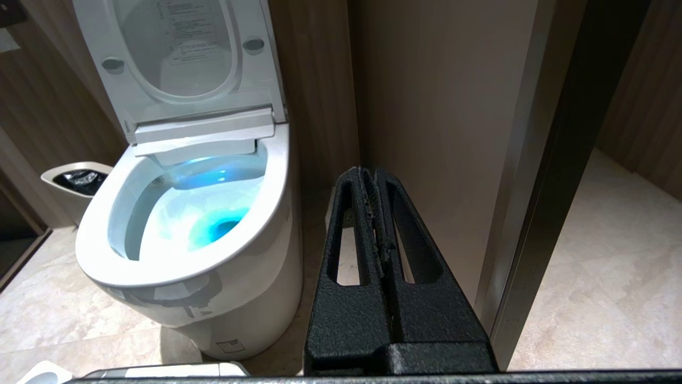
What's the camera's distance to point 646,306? Looks like 30.4 in.
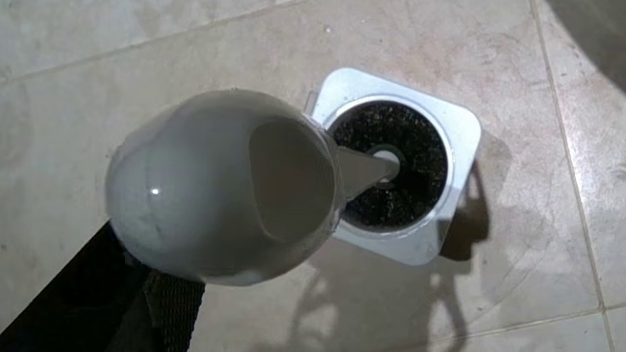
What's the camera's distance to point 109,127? Looks like 20.5 in.
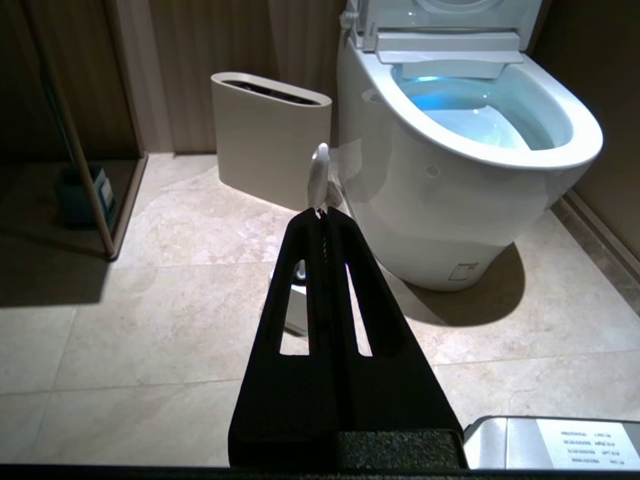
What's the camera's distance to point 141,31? Looks like 43.1 in.
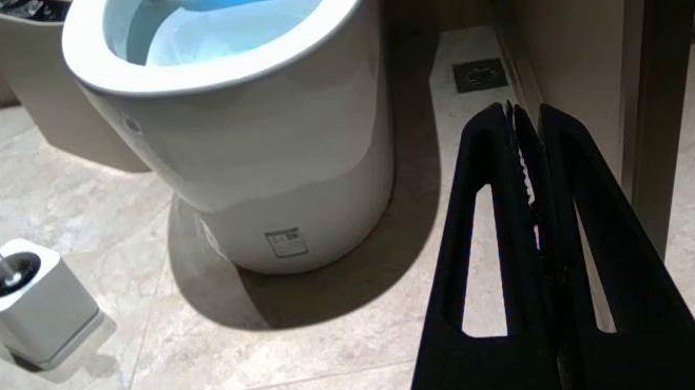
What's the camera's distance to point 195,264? Looks like 43.7 in.
